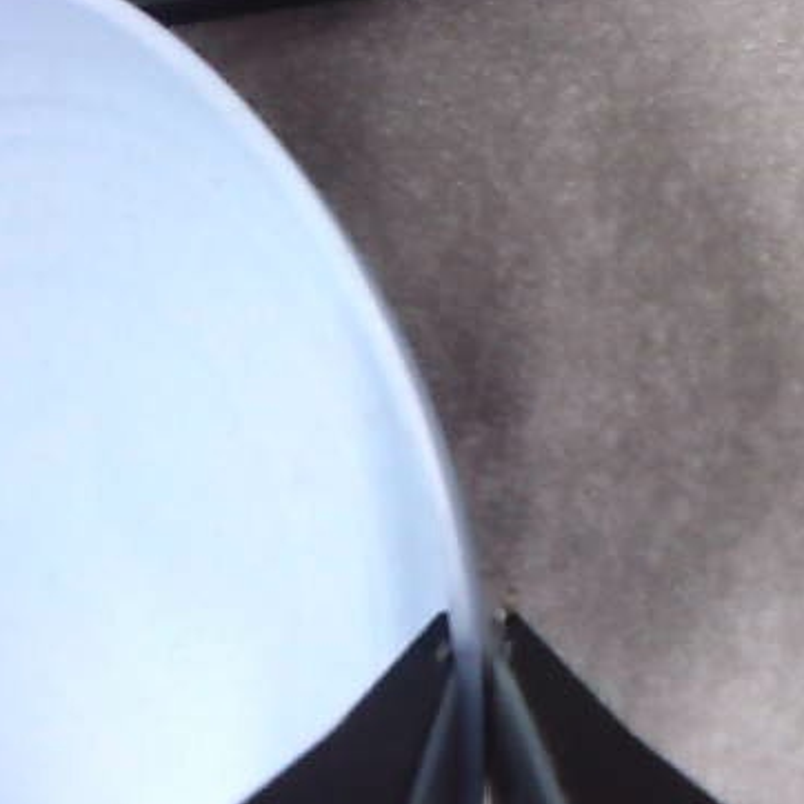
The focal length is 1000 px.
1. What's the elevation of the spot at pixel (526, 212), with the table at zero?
It's 0.0cm up.
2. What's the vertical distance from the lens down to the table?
The camera is at 19.3cm.
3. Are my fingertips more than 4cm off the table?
yes
